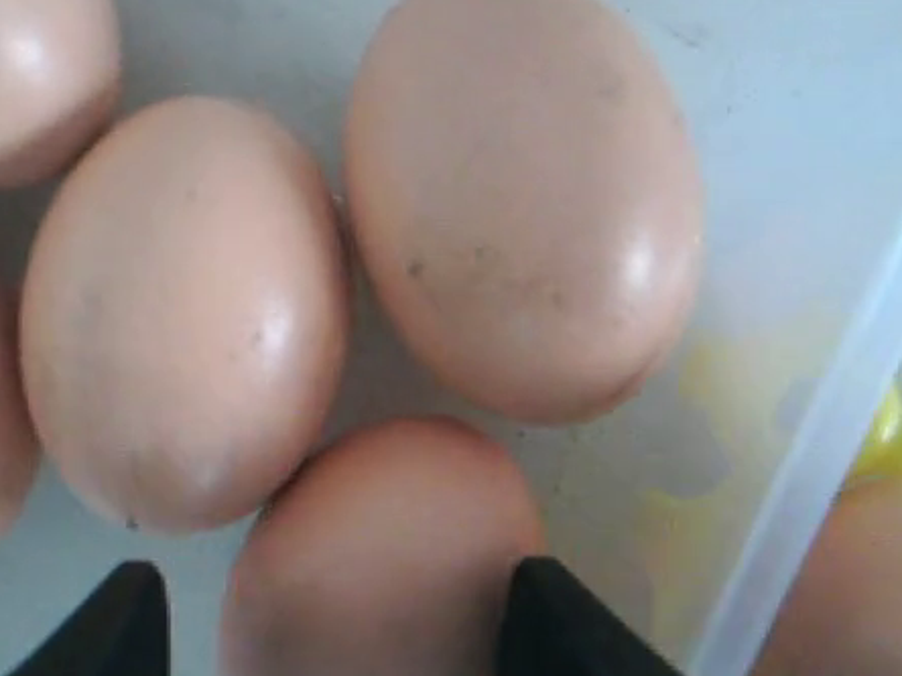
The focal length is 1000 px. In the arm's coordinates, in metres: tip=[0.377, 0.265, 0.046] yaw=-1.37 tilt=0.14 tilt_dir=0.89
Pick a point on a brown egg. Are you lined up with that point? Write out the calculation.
Brown egg: at (523, 177)
Where the gripper would land: (346, 633)
Offset right in the picture ≈ 0.017 m
Offset up in the picture ≈ 0.055 m
Picture right, in the arm's axes = (cos(yaw), sin(yaw)) = (cos(-1.37), sin(-1.37)) = (0.199, -0.980)
Picture up, in the arm's axes = (-sin(yaw), cos(yaw)) = (0.980, 0.199)
Move = offset right × picture right + offset up × picture up = 0.017 × (0.199, -0.980) + 0.055 × (0.980, 0.199) = (0.057, -0.006) m
Target = tip + move = (0.377, 0.265) + (0.057, -0.006) = (0.434, 0.259) m
Distance to move = √(0.057² + (-0.006)²) = 0.057 m
Lined up (within 0.02 m)? 0.057 ≥ 0.02, so no
